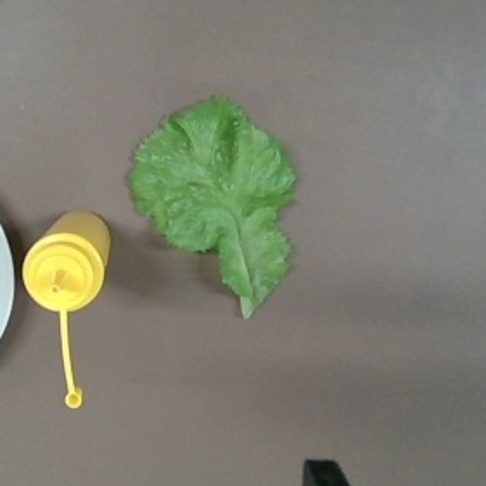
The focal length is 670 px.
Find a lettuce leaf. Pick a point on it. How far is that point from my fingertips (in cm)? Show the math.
Where the fingertips would meet: at (112, 474), depth: about 16.4 cm
Lettuce leaf: at (211, 180), depth: about 51.2 cm
Ahead = object depth - fingertip depth = 51.2 - 16.4 = 34.8 cm
Right of the fingertips: about 5.3 cm
Down from the fingertips: about -9.8 cm
Straight-line distance = sqrt(ahead^2 + right^2 + down^2) = sqrt(34.8^2 + 5.3^2 + (-9.8)^2) = 36.5 cm
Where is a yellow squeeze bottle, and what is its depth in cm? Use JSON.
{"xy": [66, 262], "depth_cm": 38.1}
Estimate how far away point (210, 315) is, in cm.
54.3
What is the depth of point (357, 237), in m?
0.534
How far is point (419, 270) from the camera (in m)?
0.537
